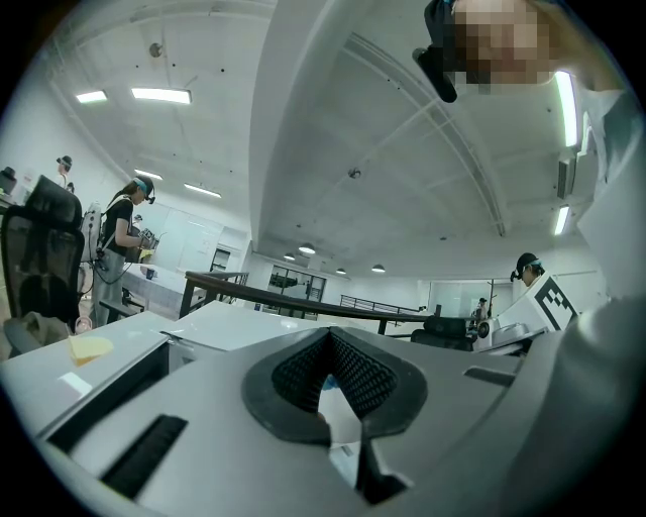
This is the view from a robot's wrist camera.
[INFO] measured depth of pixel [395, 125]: 1.7 meters
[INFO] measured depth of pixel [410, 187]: 2.9 meters
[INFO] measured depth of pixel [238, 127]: 2.2 meters
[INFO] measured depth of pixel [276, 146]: 1.3 meters
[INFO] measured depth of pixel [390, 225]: 4.4 meters
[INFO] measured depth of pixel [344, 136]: 2.1 meters
